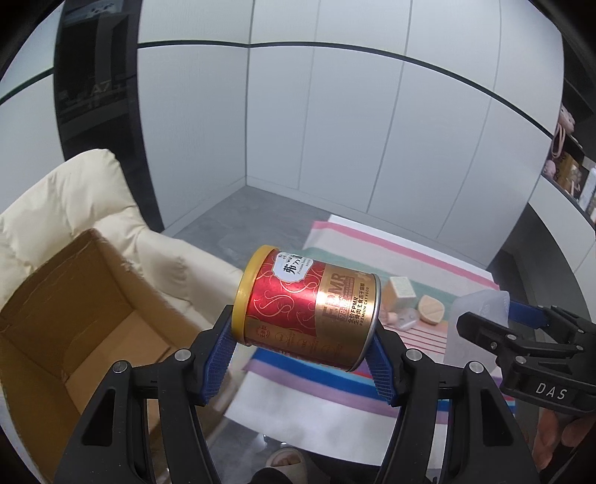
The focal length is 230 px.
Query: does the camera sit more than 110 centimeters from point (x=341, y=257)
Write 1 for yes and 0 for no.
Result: 0
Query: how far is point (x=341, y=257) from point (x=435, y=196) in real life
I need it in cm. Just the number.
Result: 93.2
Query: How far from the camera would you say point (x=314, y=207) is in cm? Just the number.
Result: 149.6
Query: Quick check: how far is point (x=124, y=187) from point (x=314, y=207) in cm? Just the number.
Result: 122.2
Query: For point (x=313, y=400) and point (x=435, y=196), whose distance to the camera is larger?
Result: point (x=435, y=196)
